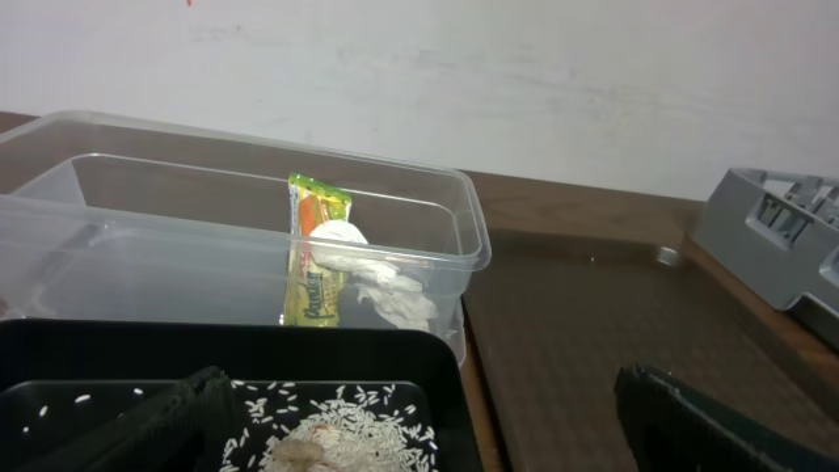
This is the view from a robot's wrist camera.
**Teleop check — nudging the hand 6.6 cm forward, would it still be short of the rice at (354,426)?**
Yes.

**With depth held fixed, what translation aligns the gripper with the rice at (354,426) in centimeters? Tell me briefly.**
Jog 4.0 cm left and 14.2 cm down.

